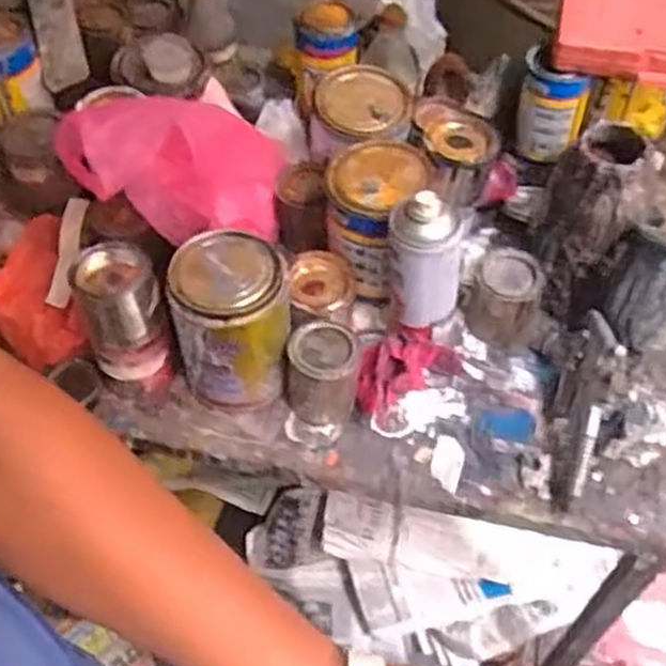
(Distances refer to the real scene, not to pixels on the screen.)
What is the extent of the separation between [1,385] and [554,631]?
937 mm

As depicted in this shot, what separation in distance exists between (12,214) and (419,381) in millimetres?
449

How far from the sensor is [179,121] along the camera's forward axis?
0.729 metres

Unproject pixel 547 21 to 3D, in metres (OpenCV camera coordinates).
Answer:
(0.284, -0.412, 1.111)

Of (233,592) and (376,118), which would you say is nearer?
(233,592)

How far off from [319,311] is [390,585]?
1.639 feet

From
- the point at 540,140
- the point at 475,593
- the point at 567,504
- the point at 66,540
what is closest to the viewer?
the point at 66,540

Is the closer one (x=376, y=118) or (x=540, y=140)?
(x=376, y=118)

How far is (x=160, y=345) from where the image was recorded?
0.785 metres

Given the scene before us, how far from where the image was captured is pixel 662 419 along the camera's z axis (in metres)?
0.784

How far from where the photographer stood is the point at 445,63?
3.413 feet

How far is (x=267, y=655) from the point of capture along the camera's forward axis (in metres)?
0.415

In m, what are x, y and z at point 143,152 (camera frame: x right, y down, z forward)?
(-0.167, -0.159, 0.734)

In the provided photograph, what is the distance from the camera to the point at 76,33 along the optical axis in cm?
89.9

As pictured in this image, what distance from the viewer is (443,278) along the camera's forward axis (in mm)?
756

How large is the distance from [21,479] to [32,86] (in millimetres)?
601

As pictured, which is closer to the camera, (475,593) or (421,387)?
(421,387)

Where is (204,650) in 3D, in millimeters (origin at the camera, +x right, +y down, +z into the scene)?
(-64, 158, 420)

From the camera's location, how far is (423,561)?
1.152m

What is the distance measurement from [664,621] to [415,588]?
539mm

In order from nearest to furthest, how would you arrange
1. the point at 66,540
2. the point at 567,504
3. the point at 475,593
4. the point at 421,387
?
1. the point at 66,540
2. the point at 567,504
3. the point at 421,387
4. the point at 475,593

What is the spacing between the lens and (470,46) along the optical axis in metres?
1.250

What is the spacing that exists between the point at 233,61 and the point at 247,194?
0.949ft
